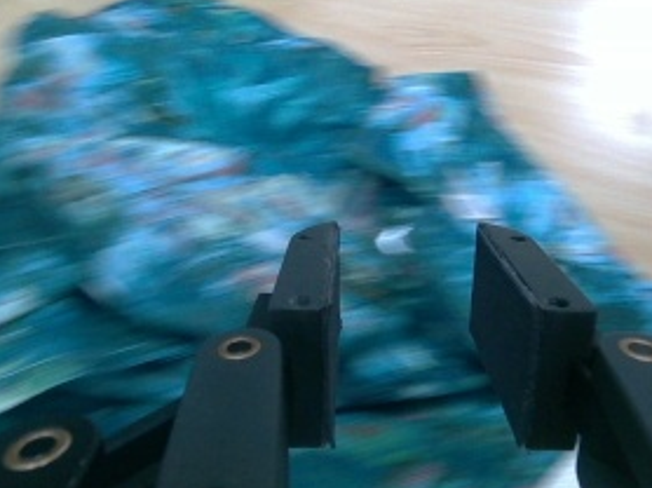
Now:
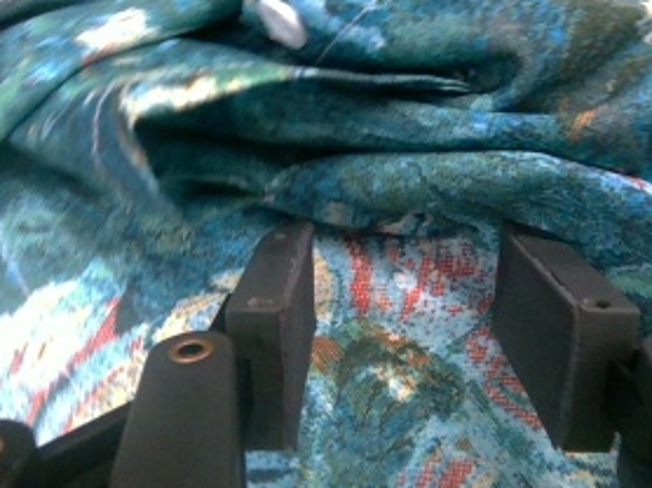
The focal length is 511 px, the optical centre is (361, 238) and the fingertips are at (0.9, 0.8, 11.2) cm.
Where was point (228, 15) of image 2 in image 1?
[77, 285]
